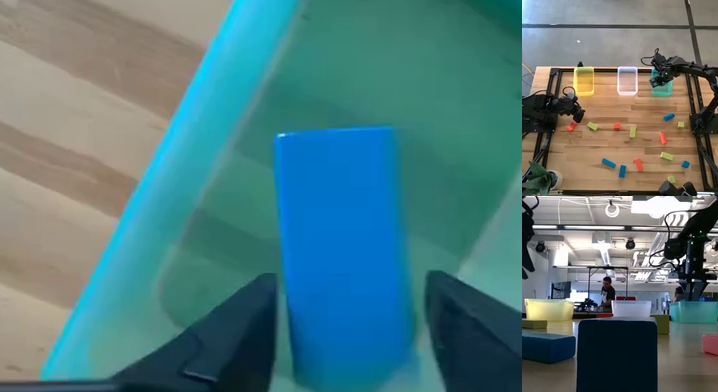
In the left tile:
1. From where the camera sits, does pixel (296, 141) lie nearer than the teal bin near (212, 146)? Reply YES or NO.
YES
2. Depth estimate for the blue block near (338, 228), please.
I'd estimate 0.096 metres.
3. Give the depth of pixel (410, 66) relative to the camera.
It's about 0.171 metres away.
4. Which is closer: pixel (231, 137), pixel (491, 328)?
Should be pixel (491, 328).
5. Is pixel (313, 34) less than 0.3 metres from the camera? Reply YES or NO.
YES
